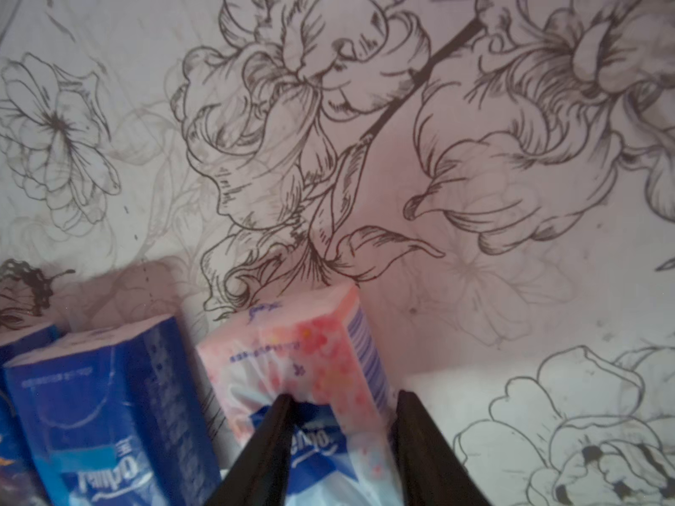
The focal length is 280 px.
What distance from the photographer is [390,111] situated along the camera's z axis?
0.093 metres

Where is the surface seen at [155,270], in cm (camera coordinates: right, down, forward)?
(-7.3, 0.6, 11.8)

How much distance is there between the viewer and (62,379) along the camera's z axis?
0.097 meters

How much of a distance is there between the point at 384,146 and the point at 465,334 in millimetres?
69

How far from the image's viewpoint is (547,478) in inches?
4.15

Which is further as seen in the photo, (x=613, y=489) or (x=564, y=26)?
(x=613, y=489)

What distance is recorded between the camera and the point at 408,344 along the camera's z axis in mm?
106

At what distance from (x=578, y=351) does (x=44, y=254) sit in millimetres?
213

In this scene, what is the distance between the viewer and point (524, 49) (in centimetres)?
8.4

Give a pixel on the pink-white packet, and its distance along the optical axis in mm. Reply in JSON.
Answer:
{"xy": [311, 346], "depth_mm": 85}

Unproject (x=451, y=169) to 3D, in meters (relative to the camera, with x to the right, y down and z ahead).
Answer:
(0.038, -0.026, 0.093)

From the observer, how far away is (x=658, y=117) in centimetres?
8.1

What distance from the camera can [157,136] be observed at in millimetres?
109

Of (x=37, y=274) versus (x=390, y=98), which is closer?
(x=390, y=98)

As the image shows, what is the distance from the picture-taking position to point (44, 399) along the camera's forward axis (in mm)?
99

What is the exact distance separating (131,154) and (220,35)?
0.177 feet

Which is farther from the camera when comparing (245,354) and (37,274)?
(37,274)

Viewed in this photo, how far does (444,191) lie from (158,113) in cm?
10.7
